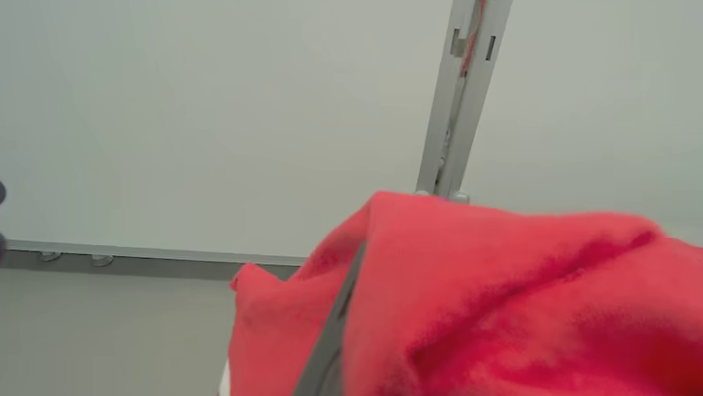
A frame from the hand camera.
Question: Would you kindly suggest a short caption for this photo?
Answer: Red cloth in front of pale panels

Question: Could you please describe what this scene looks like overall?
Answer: A bright red, soft-looking fabric fills the lower right of the view, with a dark grey, narrow piece, possibly a gripper finger, against it. Behind it are large pale panels separated by a metallic frame, with a grey surface below them at the left.

Question: What is the true 3D distance from pixel (444, 50) to the pale wall panel at (161, 69)? Roughly is fine.
Answer: 0.41 m

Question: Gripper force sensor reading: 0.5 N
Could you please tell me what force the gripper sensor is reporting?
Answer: 0.5 N

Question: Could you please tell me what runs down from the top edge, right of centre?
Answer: A metallic frame or post

